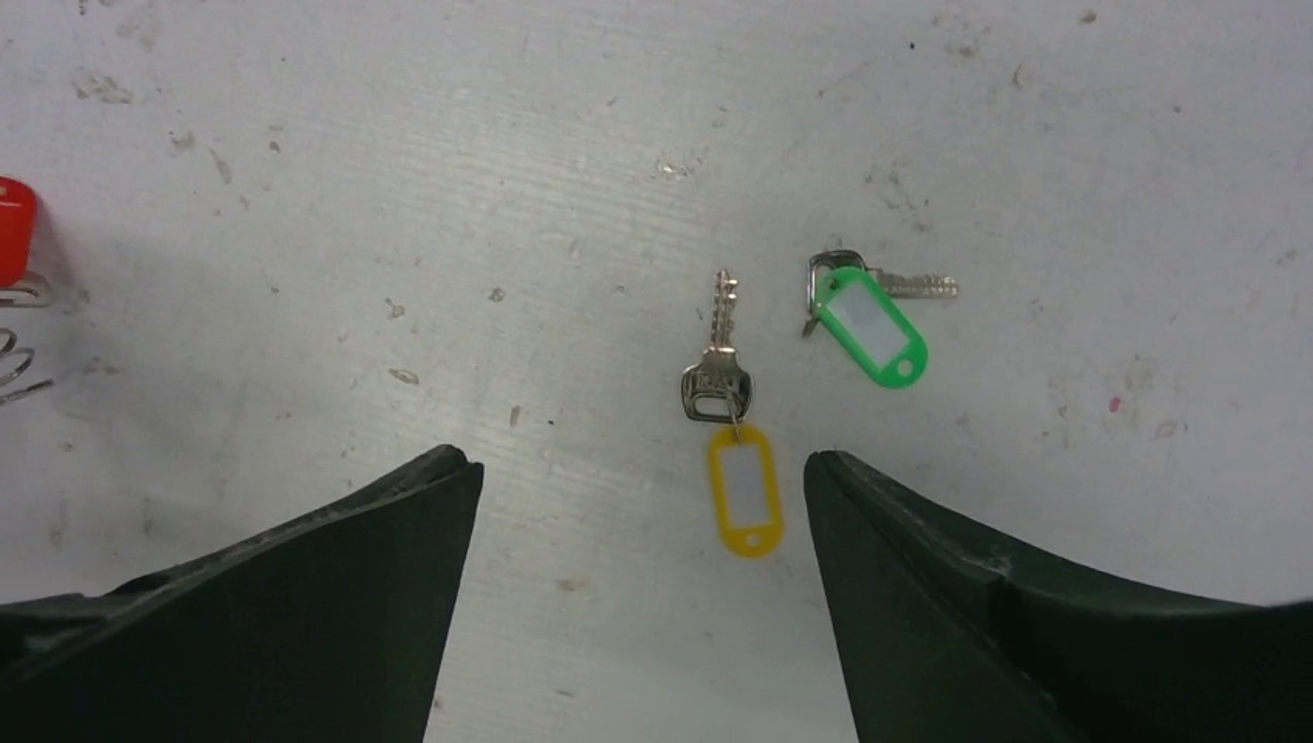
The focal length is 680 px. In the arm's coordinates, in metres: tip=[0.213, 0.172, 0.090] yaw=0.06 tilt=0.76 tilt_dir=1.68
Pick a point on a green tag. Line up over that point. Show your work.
Green tag: pixel (872, 332)
Going straight down, the gripper lands at: (653, 391)
Gap right in the picture ≈ 0.075 m
Gap up in the picture ≈ 0.023 m
Picture right, in the arm's axes = (cos(yaw), sin(yaw)) = (cos(0.06), sin(0.06)) = (0.998, 0.060)
Picture up, in the arm's axes = (-sin(yaw), cos(yaw)) = (-0.060, 0.998)
Move = gap right × picture right + gap up × picture up = 0.075 × (0.998, 0.060) + 0.023 × (-0.060, 0.998) = (0.073, 0.027) m
New position = tip + move = (0.213, 0.172) + (0.073, 0.027) = (0.286, 0.199) m
Length of the move = √(0.073² + 0.027²) = 0.078 m
Lined up to begin with (within 0.02 m)? 0.078 ≥ 0.02, so no
